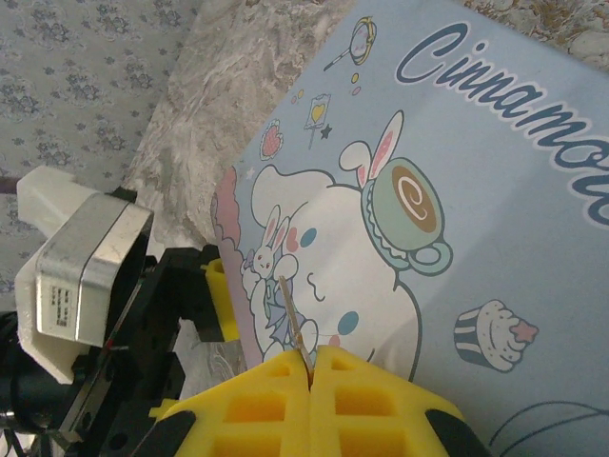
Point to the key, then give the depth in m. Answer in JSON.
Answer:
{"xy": [291, 314], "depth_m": 0.118}

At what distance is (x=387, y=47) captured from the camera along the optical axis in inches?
4.91

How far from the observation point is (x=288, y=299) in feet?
0.394

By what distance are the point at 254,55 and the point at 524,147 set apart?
355 mm

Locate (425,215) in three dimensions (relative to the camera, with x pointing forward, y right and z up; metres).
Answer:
(0.097, 0.031, 0.003)

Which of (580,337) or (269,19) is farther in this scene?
(269,19)

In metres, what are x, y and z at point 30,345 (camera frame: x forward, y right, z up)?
(0.135, -0.101, -0.043)

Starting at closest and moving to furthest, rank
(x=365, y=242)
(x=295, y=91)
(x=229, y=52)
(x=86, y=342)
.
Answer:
(x=365, y=242), (x=86, y=342), (x=295, y=91), (x=229, y=52)

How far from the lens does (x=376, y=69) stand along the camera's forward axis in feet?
0.412

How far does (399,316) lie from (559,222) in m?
0.041

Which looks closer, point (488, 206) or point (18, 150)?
point (488, 206)

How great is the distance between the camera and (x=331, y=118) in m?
0.136

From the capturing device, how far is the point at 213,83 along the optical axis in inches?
17.38

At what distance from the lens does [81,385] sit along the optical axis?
5.83 inches

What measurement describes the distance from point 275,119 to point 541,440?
0.143 metres

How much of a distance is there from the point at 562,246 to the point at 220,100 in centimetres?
39.7

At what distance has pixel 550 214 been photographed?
0.076 meters

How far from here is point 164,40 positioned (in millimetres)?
628
